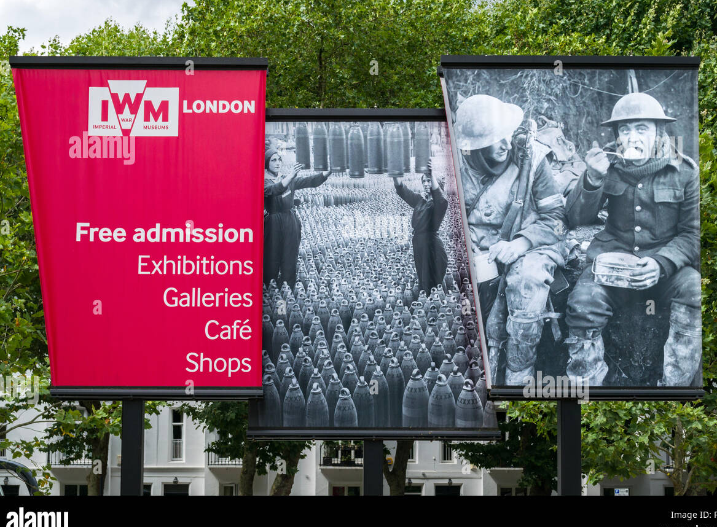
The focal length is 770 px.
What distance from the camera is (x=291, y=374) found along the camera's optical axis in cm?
944

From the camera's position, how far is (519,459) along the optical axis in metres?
24.7

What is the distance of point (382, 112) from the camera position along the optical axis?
32.5 feet

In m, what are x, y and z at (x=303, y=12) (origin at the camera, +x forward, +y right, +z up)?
(22.48, -1.62, 7.36)

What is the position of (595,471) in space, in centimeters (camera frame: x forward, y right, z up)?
(1605, 496, -436)

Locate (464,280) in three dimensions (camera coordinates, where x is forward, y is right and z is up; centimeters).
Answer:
(972, 135, -21)

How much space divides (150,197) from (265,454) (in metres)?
15.8

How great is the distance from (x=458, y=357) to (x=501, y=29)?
20.2m

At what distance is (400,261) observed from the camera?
9733mm

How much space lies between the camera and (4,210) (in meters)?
16.1

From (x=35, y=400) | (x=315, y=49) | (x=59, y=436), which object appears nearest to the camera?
(x=35, y=400)

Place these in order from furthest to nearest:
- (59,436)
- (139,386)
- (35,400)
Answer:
1. (59,436)
2. (35,400)
3. (139,386)

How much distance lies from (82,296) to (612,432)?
36.1 ft

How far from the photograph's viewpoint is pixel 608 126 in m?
9.58

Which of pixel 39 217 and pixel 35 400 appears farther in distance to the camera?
pixel 35 400

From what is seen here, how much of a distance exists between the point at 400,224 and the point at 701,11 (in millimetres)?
22407

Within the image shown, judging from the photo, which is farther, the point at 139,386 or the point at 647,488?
the point at 647,488

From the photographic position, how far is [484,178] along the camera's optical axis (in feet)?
31.6

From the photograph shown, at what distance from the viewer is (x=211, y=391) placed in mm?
9225

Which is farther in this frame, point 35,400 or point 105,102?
point 35,400

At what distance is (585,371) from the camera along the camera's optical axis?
30.4 feet

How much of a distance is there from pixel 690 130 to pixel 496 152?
8.09 ft

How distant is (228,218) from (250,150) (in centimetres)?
91
